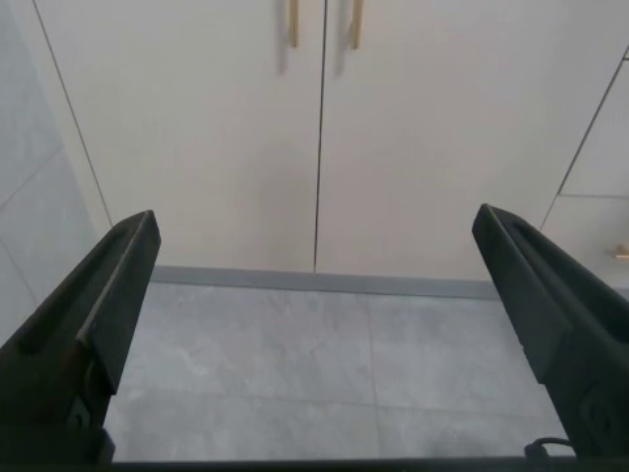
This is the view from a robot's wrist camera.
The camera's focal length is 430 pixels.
Find the distance between the floor at <302, 354> and the camera. (in cm) -> Approximately 88.5 centimetres
What distance separates pixel <156, 148> from pixel <329, 416>? (in cm) -> Approximately 56.9 centimetres
Give me the depth of pixel <282, 66>. (in cm) -> Approximately 61.6 centimetres
Depth of pixel <181, 449> from the viewer? (in cm) -> Approximately 72.8 centimetres
From the camera, how far is pixel <156, 148>? (in cm) -> Approximately 70.6 centimetres
Could you estimate how far pixel <577, 197> is from the camera? (in cm) -> Approximately 76.2 centimetres
